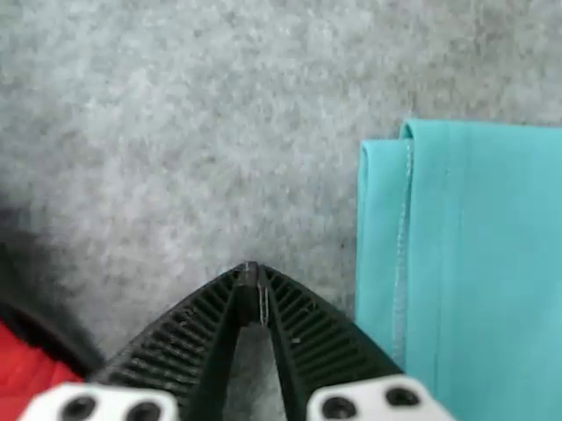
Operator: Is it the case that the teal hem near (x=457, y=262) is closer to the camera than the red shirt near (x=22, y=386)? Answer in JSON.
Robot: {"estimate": false}
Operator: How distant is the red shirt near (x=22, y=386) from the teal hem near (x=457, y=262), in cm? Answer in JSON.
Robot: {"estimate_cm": 12.2}
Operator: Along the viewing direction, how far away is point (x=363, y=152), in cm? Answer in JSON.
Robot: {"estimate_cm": 12.2}
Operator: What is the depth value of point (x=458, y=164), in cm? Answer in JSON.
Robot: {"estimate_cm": 12.0}
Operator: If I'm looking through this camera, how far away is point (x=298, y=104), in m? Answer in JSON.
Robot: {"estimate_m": 0.123}
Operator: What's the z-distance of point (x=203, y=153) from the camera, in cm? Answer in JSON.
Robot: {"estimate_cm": 12.2}
